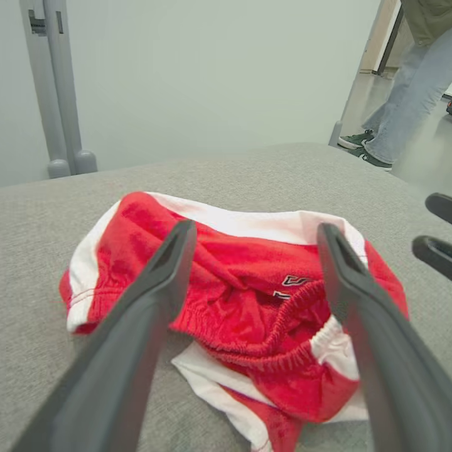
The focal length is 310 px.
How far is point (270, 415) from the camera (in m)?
0.159
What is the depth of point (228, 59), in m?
0.735
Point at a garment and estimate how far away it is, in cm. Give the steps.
Position in the image: (247, 301)
Edges: (188, 383), (302, 210)
Apparent size = √((302 - 188)² + (383 - 210)²) = 207 px
Real size ≈ 13.3 cm
Depth = focal length × real size / apparent size = 310 × 13.3 / 207 = 19.9 cm
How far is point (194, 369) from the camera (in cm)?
17.7
